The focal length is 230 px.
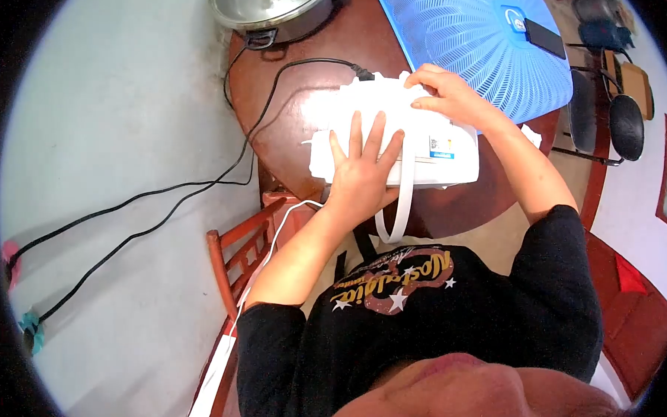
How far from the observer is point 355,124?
32.0 centimetres

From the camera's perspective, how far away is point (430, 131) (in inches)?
12.46

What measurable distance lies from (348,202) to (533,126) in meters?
0.695

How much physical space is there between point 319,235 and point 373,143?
0.489ft

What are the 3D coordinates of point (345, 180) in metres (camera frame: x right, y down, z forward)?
(0.016, -0.039, 0.316)

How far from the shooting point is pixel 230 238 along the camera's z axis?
720 millimetres

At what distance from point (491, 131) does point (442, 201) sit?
0.423 metres

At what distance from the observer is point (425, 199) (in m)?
0.675

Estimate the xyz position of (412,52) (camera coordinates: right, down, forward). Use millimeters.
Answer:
(186, -385, 441)

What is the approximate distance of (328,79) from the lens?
2.404 ft

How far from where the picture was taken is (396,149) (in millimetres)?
307

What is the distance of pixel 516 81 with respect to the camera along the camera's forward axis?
31.8 centimetres

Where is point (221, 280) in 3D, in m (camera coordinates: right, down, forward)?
(-0.347, 0.218, 0.617)

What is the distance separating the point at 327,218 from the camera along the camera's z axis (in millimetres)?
317

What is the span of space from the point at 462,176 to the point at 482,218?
0.378 meters

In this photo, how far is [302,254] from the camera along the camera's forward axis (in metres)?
0.323

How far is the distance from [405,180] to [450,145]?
9.9cm
